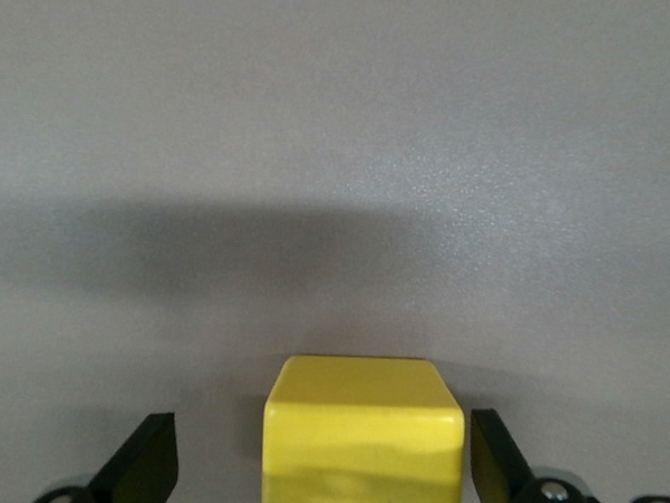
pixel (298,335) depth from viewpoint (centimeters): 16.6
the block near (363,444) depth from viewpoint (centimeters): 12.3
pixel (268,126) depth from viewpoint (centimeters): 16.3
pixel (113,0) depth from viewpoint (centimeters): 16.4
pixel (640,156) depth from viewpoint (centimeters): 15.9
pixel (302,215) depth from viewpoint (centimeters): 16.4
